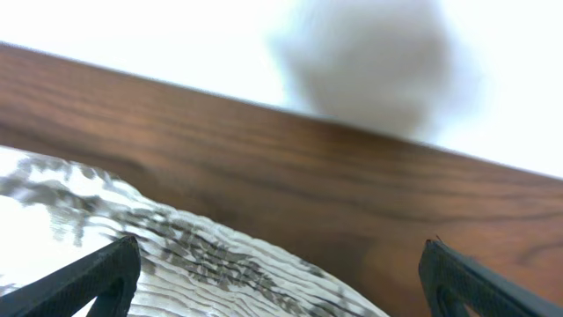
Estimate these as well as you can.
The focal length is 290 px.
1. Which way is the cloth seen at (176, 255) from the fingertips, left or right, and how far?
Left 1.8 inches.
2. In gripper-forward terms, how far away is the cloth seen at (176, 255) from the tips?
1.0 inches.
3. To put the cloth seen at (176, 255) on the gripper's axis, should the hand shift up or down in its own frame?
Down.
